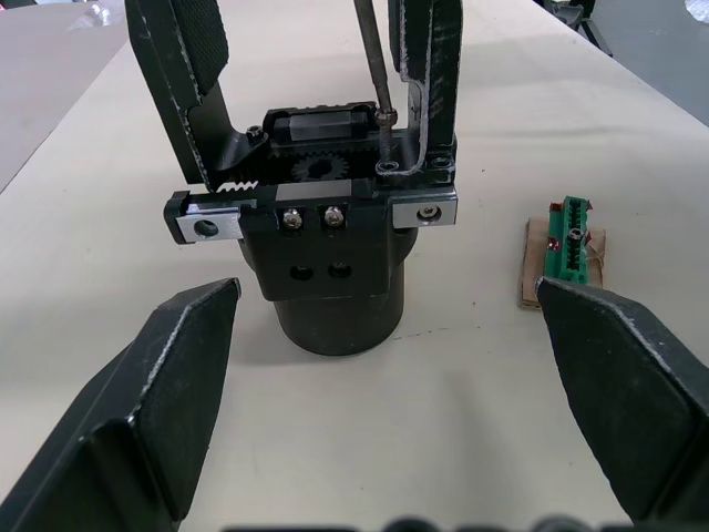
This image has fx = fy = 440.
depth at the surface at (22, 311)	17.4 cm
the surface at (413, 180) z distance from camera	10.2 cm
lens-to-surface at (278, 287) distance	11.8 cm
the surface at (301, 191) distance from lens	10.4 cm
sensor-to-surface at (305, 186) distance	10.5 cm
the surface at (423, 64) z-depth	8.4 cm
